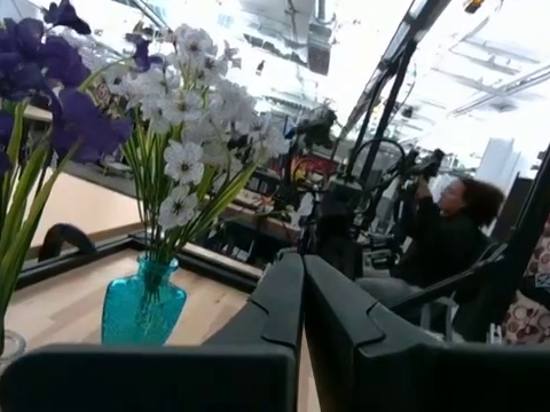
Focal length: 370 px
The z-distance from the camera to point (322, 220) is 59.2 cm.
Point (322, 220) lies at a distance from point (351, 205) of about 6.2 cm.
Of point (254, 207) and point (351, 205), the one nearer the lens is point (351, 205).
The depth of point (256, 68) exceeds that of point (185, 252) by 411.5 cm.
